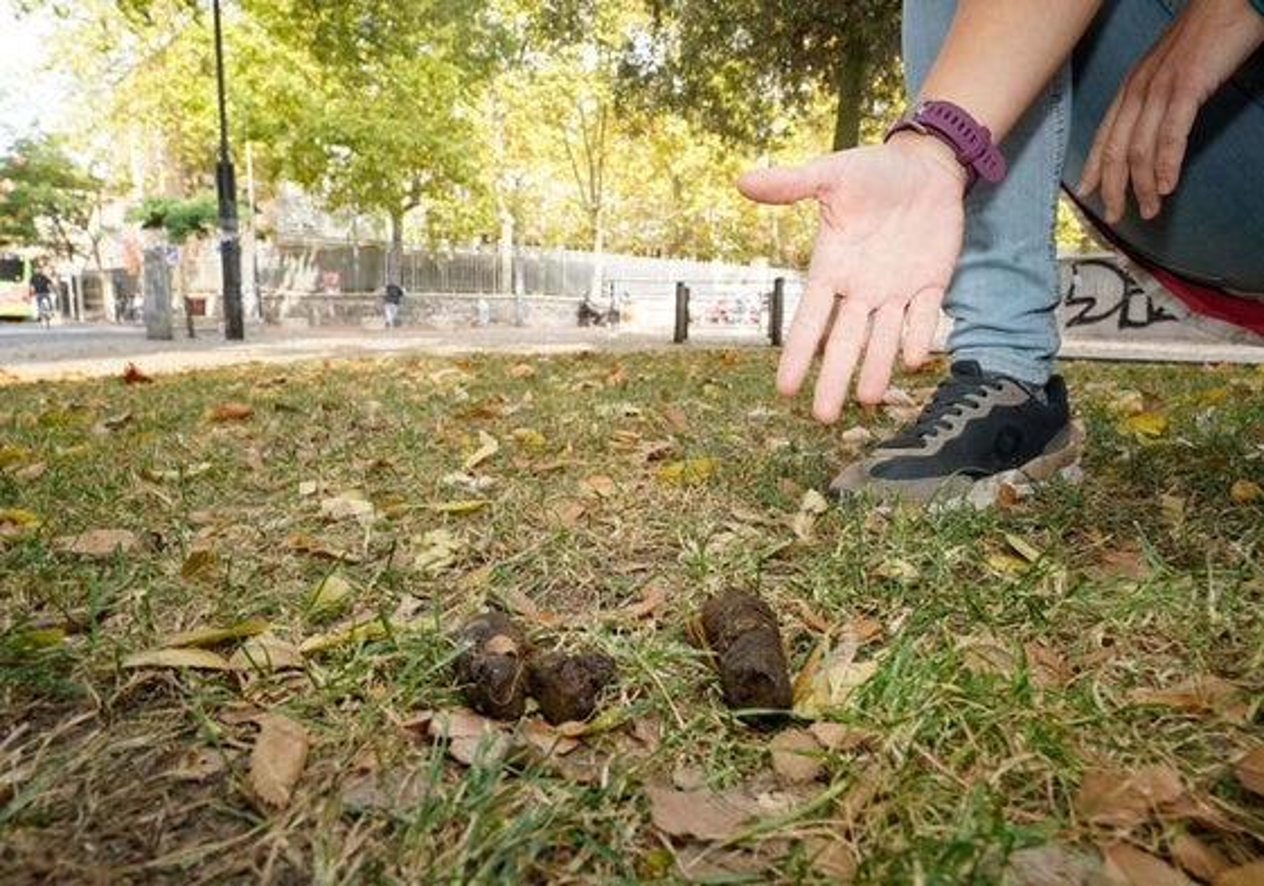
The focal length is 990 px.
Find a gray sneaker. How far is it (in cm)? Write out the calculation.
Pixel: (972, 443)
Edges: (830, 485), (1069, 413)
Apparent size = sqrt((1069 - 830)^2 + (485 - 413)^2) = 250 px
Physical size ≈ 21.1 cm
Depth = focal length * physical size / apparent size = 990 * 21.1 / 250 = 83.6 cm
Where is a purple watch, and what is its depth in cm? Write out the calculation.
Pixel: (956, 138)
Edges: (909, 109), (1003, 170)
Apparent size = sqrt((1003 - 909)^2 + (170 - 109)^2) = 112 px
Physical size ≈ 7.4 cm
Depth = focal length * physical size / apparent size = 990 * 7.4 / 112 = 65.4 cm
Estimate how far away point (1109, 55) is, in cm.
84.3
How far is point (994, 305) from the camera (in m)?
0.883
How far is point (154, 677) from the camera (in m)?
0.546
